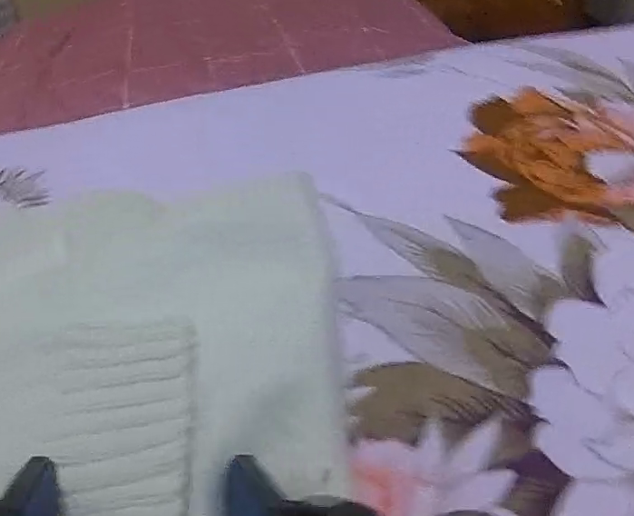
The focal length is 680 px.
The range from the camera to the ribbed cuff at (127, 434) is 15.9 centimeters.
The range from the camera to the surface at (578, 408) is 17.5 centimeters.
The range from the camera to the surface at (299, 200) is 24.2 centimeters.
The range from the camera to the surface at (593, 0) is 254.7 centimeters.
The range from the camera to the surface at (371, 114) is 31.0 centimeters.
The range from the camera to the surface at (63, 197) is 26.3 centimeters.
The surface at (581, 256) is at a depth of 22.4 centimeters.
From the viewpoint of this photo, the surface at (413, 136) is 29.3 centimeters away.
